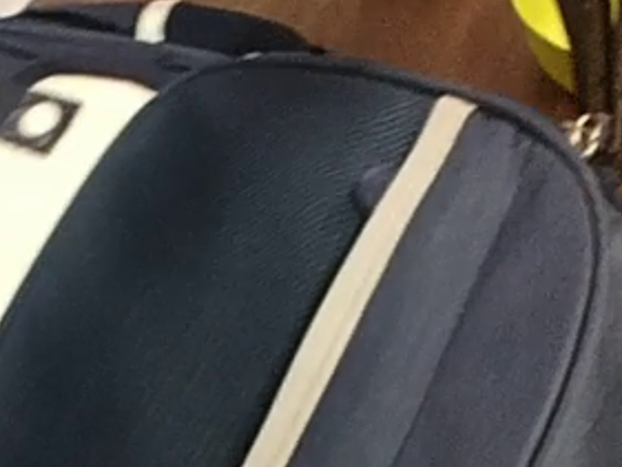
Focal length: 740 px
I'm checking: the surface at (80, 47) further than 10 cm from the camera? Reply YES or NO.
YES

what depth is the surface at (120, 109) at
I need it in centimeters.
25.8 cm

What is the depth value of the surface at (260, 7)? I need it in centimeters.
50.8 cm

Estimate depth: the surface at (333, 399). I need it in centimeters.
16.5 cm

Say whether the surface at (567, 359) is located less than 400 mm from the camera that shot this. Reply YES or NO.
YES

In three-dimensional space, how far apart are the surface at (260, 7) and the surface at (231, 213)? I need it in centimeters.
34.1 cm

